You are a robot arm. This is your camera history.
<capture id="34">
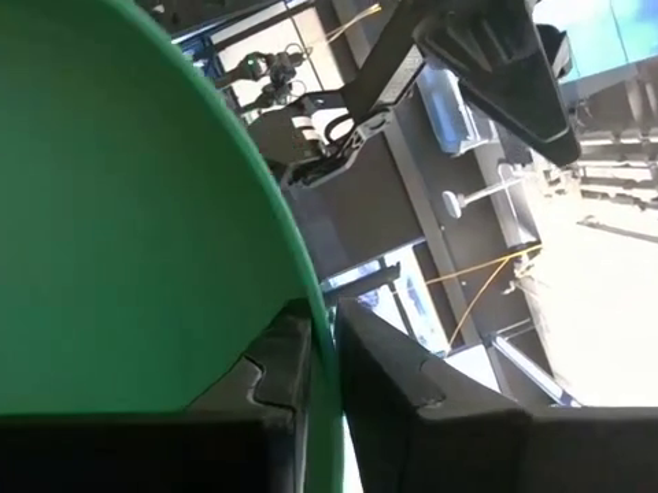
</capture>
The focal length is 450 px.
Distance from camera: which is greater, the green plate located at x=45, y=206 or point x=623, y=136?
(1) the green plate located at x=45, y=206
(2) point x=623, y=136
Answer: (2) point x=623, y=136
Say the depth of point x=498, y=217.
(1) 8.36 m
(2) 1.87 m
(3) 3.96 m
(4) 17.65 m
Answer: (3) 3.96 m
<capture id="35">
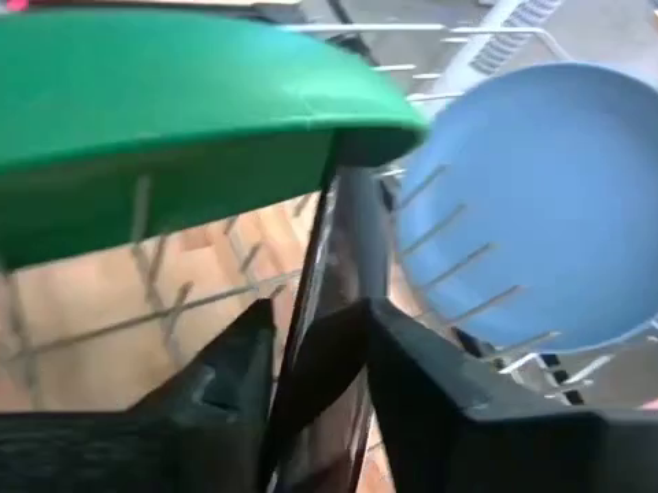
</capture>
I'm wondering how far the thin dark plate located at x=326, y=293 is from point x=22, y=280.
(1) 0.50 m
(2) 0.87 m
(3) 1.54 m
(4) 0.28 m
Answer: (4) 0.28 m
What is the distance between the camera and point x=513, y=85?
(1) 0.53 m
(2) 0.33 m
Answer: (2) 0.33 m
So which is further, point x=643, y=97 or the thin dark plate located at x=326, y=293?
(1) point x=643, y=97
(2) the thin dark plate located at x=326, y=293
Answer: (1) point x=643, y=97
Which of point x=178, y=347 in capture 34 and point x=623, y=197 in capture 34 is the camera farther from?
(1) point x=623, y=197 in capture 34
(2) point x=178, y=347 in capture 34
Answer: (1) point x=623, y=197 in capture 34
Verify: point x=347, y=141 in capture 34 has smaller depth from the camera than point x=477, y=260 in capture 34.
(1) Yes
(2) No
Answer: (1) Yes
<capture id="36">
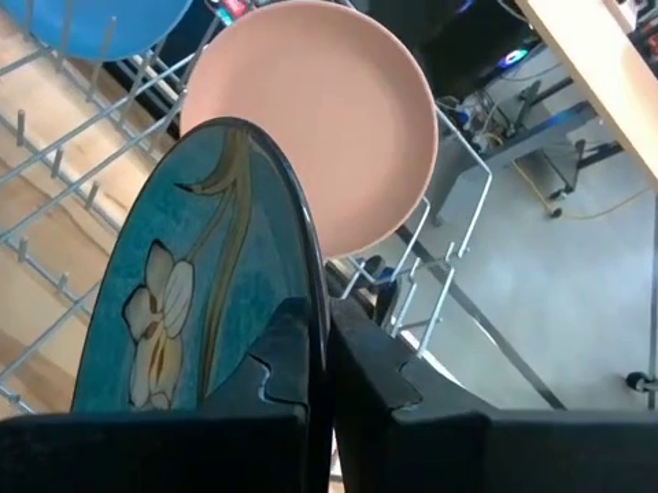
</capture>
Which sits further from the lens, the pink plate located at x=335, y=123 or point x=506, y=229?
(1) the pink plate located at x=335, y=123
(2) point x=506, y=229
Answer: (2) point x=506, y=229
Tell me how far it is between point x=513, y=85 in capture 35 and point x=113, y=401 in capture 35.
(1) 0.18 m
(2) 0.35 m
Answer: (2) 0.35 m
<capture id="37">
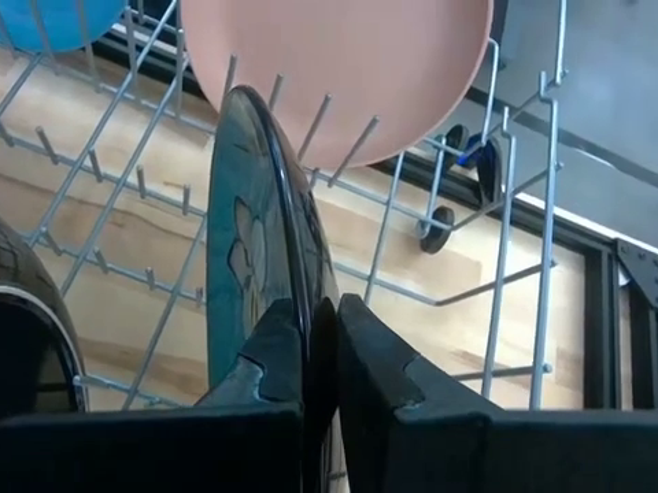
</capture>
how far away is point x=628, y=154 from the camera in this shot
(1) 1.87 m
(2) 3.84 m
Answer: (1) 1.87 m
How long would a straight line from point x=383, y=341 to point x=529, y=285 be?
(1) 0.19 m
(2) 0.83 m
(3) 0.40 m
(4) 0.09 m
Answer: (3) 0.40 m
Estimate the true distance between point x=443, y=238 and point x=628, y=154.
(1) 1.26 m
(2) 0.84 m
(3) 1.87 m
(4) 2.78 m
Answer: (3) 1.87 m
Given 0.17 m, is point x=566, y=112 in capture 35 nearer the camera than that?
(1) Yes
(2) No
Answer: (2) No
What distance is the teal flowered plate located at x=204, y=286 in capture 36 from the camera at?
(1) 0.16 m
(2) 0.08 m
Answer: (1) 0.16 m
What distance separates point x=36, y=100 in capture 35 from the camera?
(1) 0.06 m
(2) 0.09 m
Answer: (1) 0.06 m
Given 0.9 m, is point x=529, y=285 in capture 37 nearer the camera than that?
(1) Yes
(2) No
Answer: (1) Yes
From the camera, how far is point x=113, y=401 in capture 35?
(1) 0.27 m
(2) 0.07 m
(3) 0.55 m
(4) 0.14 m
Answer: (1) 0.27 m
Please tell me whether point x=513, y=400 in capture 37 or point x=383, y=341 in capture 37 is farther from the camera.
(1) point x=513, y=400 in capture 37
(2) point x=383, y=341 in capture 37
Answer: (1) point x=513, y=400 in capture 37
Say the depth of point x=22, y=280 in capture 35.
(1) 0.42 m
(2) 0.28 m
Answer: (2) 0.28 m
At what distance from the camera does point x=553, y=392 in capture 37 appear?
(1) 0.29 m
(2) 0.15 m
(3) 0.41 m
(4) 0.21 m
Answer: (3) 0.41 m
